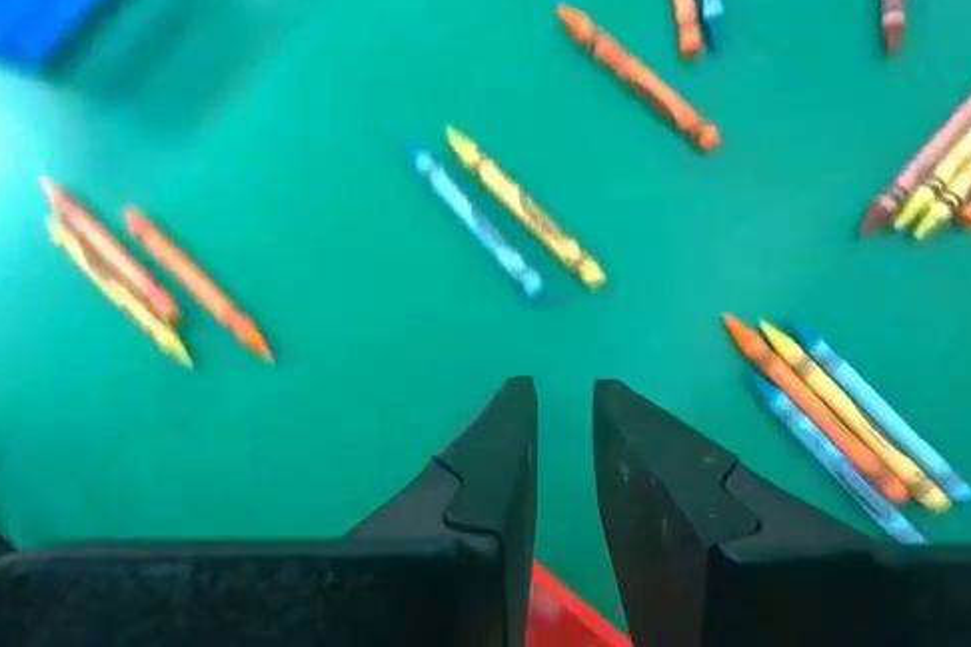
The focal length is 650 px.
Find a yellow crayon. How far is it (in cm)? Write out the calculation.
Location: (504, 188)
Opposite edges: (446, 132), (602, 284)
Size in pixels = sqrt((602 - 446)^2 + (284 - 132)^2) = 218 px
Physical size: about 9.5 cm
Depth = focal length * physical size / size in pixels = 650 * 9.5 / 218 = 28.3 cm
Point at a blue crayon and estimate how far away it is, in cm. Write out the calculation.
Location: (864, 394)
Opposite edges: (798, 328), (967, 501)
Size in pixels = sqrt((967 - 798)^2 + (501 - 328)^2) = 242 px
Physical size: about 8.8 cm
Depth = focal length * physical size / size in pixels = 650 * 8.8 / 242 = 23.6 cm
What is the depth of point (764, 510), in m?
0.063
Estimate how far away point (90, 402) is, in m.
0.281
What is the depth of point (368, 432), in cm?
27.0
